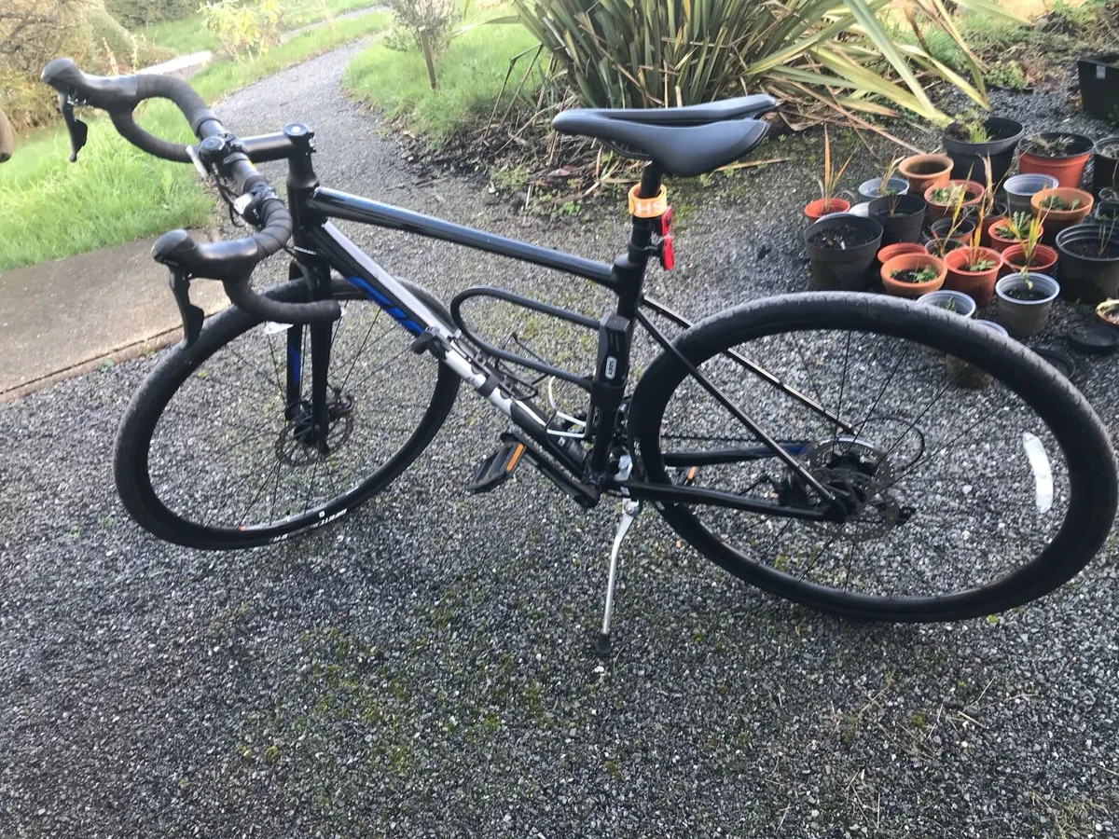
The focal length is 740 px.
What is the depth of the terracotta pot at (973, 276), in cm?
274.4
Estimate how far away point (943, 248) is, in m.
2.961
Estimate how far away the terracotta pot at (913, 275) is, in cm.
274.2
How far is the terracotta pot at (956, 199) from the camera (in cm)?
314.8
